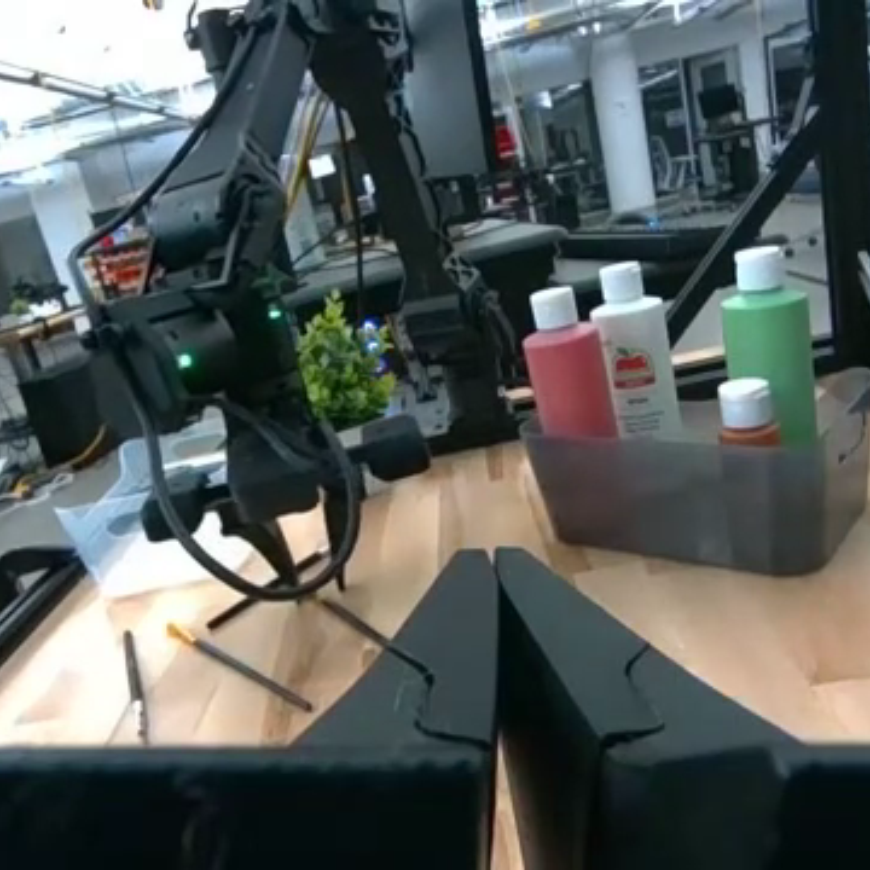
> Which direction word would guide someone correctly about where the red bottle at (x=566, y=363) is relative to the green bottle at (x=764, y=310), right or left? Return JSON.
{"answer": "left"}
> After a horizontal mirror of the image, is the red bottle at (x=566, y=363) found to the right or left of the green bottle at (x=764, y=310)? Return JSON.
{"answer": "right"}
